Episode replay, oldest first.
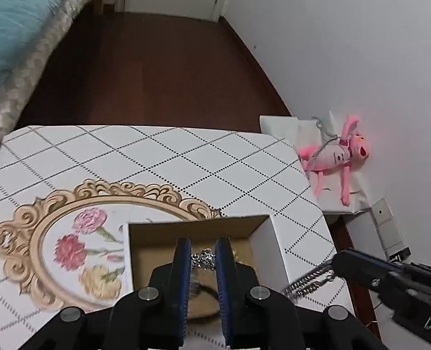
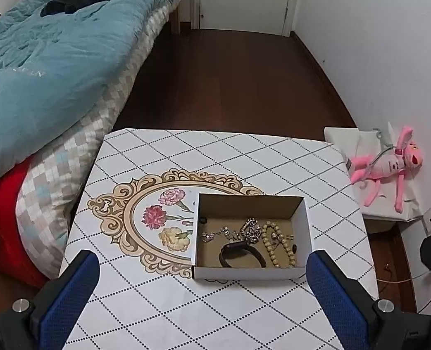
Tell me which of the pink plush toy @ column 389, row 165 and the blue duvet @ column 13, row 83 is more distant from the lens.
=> pink plush toy
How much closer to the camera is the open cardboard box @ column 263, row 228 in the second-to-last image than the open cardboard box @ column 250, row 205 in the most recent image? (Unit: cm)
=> 9.7
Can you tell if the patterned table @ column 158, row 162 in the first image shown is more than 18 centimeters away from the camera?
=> Yes
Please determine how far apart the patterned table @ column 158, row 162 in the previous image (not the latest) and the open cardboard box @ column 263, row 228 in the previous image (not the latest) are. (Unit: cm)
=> 19.6
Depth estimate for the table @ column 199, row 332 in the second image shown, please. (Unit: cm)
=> 32.9
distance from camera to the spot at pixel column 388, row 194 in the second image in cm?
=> 82.7
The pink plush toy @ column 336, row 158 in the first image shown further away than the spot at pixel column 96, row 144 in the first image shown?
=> Yes
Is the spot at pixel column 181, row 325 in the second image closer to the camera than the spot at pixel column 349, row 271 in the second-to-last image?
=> No
